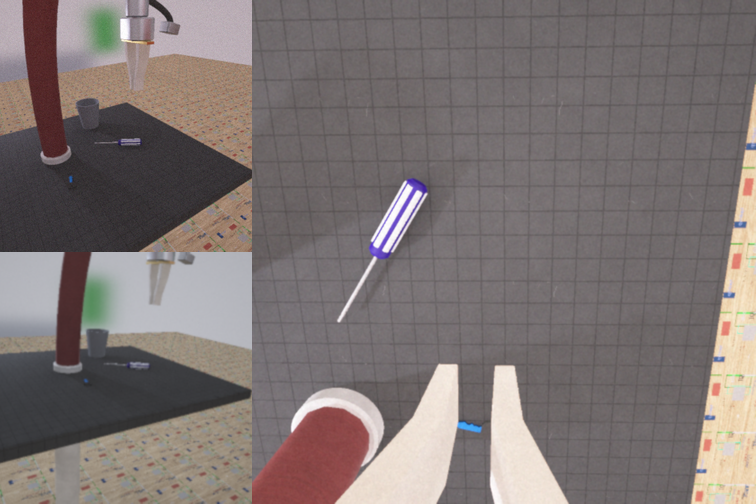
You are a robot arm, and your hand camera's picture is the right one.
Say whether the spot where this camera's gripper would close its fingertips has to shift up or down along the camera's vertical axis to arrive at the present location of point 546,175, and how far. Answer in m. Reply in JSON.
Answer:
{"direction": "up", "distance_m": 0.120}

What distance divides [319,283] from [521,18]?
0.297 m

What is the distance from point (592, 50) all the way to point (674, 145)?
0.106 meters

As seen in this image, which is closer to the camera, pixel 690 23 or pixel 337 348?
pixel 690 23

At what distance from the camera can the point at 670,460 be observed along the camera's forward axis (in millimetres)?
408

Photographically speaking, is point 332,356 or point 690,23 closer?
point 690,23

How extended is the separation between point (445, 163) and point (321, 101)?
4.59 inches

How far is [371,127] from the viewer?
32.7 cm

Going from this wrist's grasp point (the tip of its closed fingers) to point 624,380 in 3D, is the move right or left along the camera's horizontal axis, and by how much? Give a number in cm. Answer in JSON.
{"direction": "right", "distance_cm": 13.2}

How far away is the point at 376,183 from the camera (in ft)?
1.113

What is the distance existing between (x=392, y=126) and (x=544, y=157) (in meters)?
0.134

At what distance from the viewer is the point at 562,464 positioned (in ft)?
1.354

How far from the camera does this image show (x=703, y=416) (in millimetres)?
393

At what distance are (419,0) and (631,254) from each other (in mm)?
279

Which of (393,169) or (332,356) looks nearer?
(393,169)

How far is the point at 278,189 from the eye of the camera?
34.3 cm

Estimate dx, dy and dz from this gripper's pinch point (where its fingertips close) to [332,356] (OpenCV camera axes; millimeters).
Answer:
(-165, 54, 248)

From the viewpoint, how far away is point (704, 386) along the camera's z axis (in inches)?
15.12

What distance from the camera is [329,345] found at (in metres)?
0.382

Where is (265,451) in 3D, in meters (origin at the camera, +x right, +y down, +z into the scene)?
(-0.264, 0.221, 0.418)

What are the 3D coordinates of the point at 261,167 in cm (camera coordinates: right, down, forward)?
(-21.7, -7.5, 33.8)

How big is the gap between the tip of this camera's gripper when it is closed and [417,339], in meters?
0.255

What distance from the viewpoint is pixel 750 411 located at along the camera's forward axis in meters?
1.204

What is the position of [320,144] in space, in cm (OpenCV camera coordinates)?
(-16.1, -9.4, 33.2)

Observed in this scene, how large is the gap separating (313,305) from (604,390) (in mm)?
306
